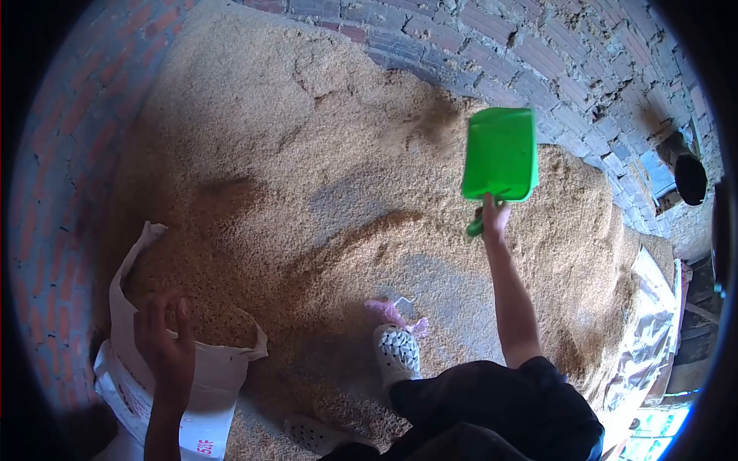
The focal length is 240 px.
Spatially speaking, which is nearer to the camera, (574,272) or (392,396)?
(392,396)

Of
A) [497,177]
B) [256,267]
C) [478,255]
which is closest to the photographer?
[256,267]

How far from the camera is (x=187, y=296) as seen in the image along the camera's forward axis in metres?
0.409

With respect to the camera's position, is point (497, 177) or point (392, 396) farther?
point (497, 177)

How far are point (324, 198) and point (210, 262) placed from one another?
1.267 feet

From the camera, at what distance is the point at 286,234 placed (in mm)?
637

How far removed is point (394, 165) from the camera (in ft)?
2.560

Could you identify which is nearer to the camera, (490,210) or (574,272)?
(490,210)

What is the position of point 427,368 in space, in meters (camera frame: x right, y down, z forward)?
(0.169, 0.393, 0.607)

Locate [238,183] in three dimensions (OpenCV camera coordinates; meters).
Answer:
(-0.412, -0.165, 0.641)

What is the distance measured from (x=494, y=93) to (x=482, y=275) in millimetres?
628

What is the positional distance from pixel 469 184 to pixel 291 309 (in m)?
0.620

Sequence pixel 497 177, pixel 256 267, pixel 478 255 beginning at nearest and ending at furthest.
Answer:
pixel 256 267, pixel 497 177, pixel 478 255

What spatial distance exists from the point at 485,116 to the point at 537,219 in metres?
0.479

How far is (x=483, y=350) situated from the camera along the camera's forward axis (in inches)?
25.39

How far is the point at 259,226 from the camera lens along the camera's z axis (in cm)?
59.0

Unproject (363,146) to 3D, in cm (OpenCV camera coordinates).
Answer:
(-2.2, -30.0, 75.6)

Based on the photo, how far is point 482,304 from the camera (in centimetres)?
69.8

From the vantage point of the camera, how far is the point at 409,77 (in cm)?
64.3

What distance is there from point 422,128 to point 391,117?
113mm

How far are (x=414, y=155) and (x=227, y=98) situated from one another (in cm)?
66.4

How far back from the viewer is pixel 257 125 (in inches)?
25.14

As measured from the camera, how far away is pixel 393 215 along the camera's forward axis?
0.726 m
